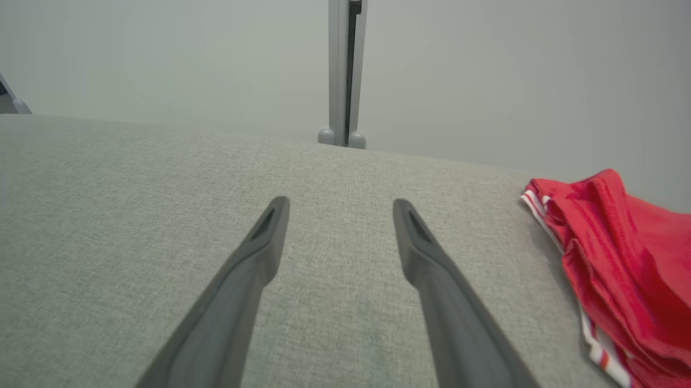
(1) distance from camera to the spot at pixel [524, 226], in cm?
Solution: 21.3
(2) distance from camera to the striped hem near [606, 357], in cm?
Solution: 13.0
(3) distance from camera to the grey post near [340, 70], in cm?
Solution: 52.8
(4) distance from camera to the spot at pixel [426, 127], in cm?
Solution: 55.3
(5) distance from camera to the spot at pixel [616, 358], in cm?
Solution: 12.9
(6) distance from camera to the spot at pixel [636, 244], in cm?
Solution: 16.1
